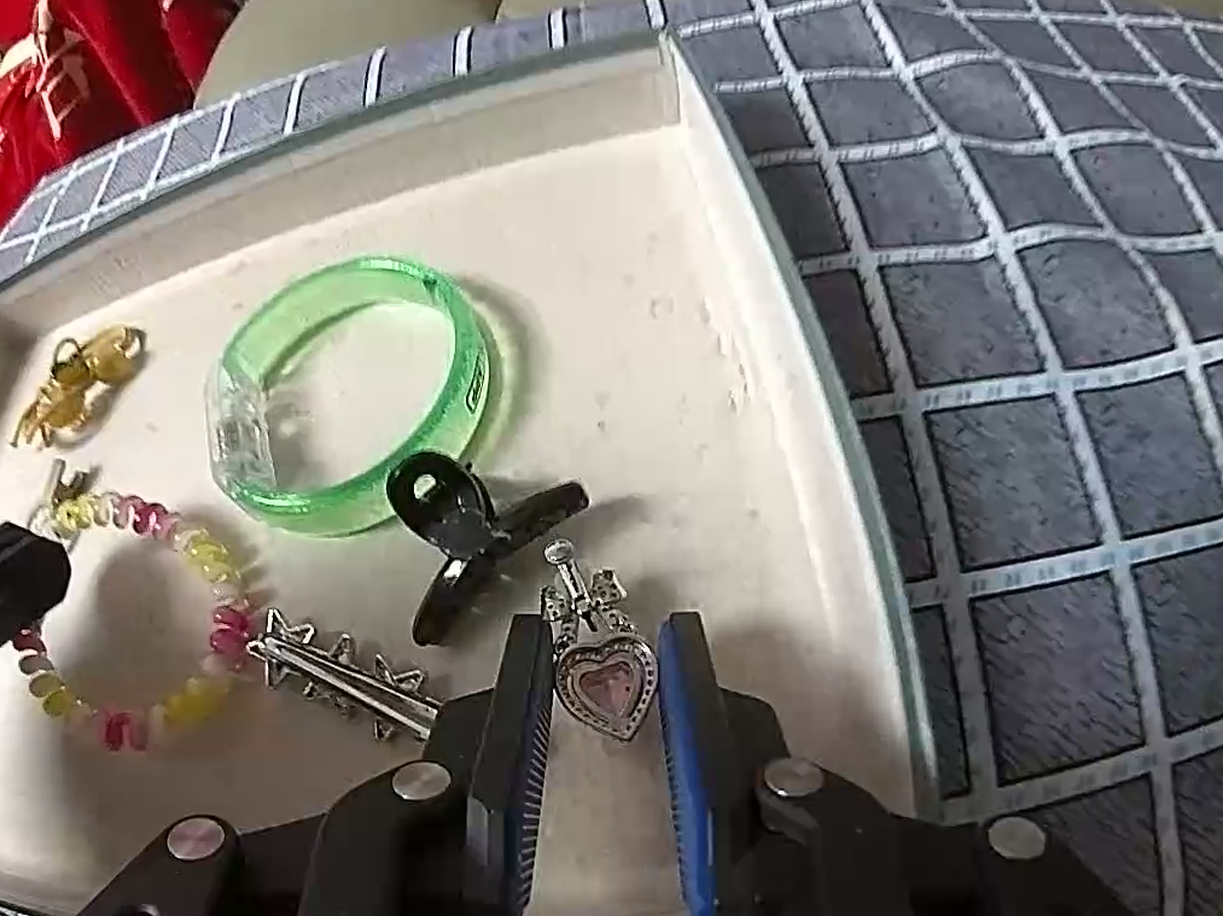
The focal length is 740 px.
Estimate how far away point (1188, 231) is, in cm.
15.7
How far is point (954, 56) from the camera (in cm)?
20.6
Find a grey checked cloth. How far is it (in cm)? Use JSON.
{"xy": [1219, 410], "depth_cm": 13.1}
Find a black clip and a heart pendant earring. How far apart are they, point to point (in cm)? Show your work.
Black clip: pixel (448, 514), depth ≈ 13.8 cm
Heart pendant earring: pixel (609, 672), depth ≈ 12.6 cm
Offset in the image plane ≈ 4.0 cm
Depth offset = 13.8 - 12.6 = 1.2 cm
Distance = √(offset in the image plane² + depth offset²) = √(4.0² + 1.2²) = 4.2 cm
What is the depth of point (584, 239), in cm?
19.2
